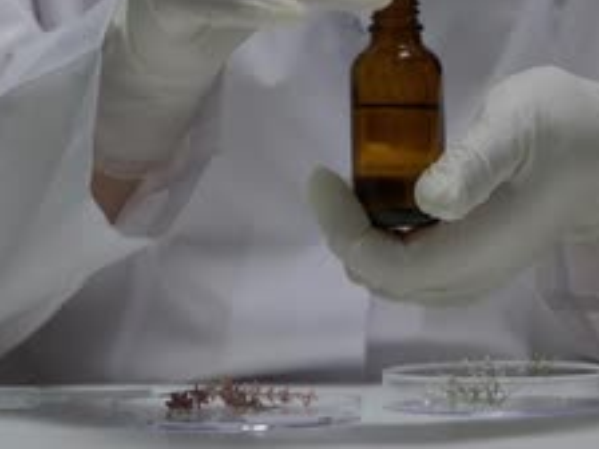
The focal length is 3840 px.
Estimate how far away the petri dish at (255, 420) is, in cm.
140.6
